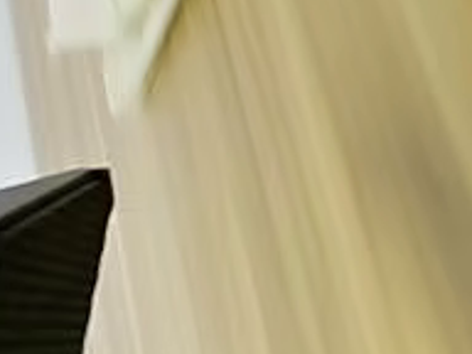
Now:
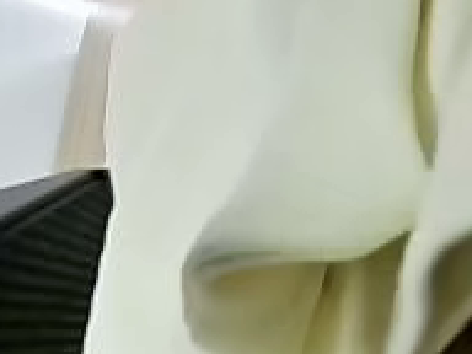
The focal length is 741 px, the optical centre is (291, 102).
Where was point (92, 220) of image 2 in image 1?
on the gripper
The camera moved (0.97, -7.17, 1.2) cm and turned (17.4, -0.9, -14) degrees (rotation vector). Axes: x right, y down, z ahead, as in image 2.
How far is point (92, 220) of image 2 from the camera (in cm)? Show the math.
Match in image 1: it moves with the camera, so can't triangulate
Estimated depth ≈ 9.2 cm
